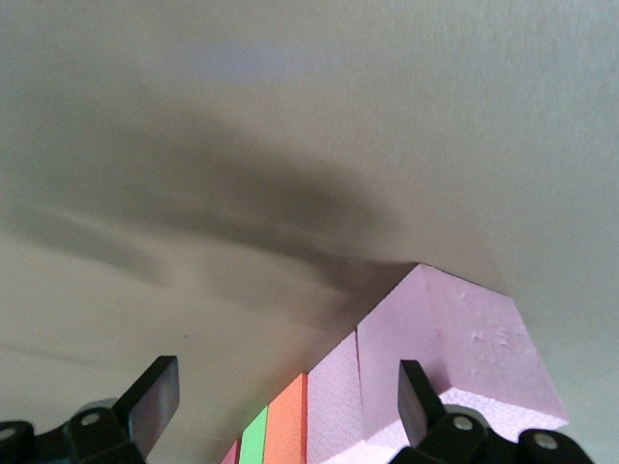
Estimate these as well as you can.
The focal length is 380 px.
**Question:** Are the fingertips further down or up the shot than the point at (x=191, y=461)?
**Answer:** Up.

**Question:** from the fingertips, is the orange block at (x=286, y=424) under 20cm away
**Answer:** Yes.

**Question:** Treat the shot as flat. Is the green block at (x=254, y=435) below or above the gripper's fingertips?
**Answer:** Below.

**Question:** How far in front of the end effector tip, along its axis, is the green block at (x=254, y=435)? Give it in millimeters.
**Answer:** 115mm.

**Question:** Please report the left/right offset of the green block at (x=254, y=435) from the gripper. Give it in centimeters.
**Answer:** Left by 3.4cm.

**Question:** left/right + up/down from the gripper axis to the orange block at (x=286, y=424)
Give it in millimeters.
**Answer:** Left by 6mm, down by 66mm.

